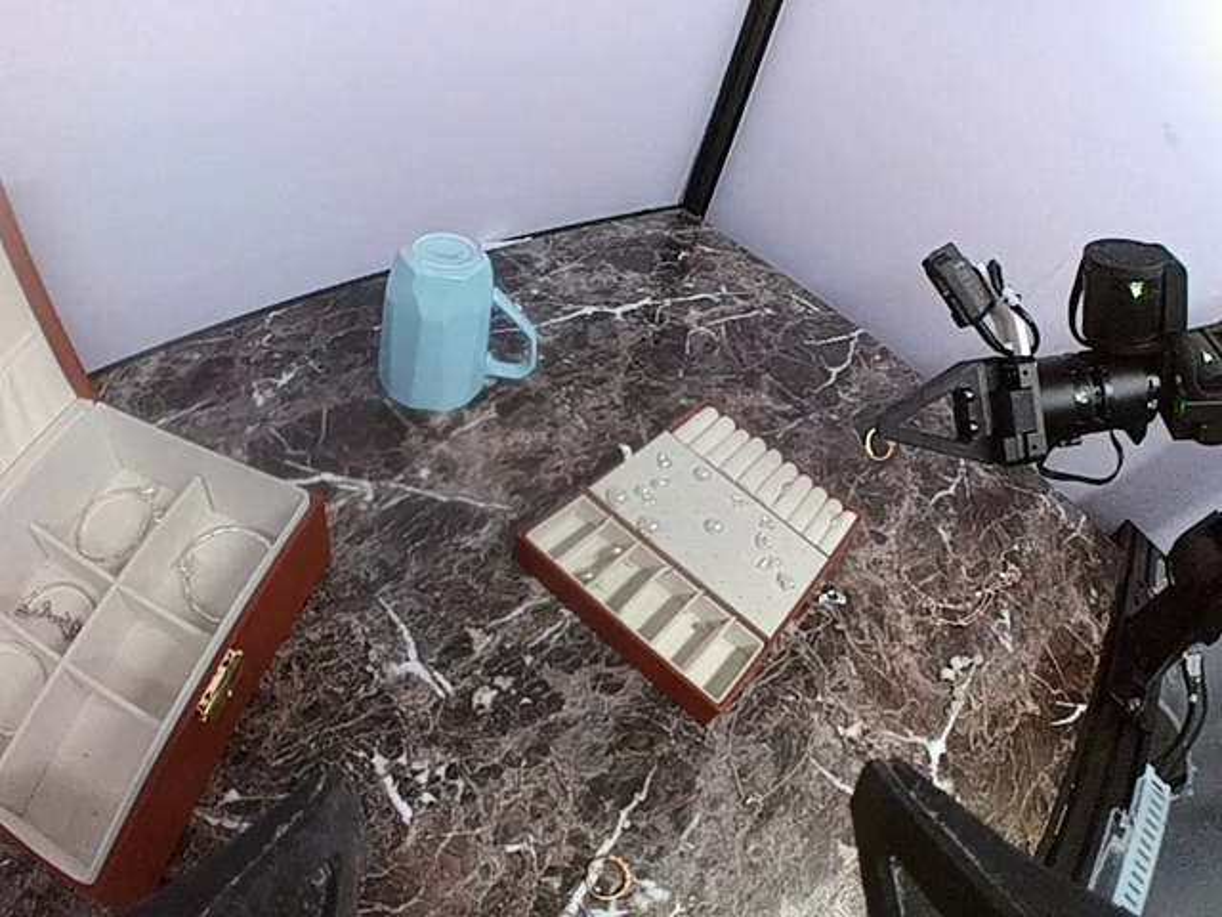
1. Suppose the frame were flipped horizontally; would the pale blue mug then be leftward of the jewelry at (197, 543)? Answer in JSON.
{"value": "yes"}
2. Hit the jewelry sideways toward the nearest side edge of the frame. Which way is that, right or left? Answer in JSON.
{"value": "left"}
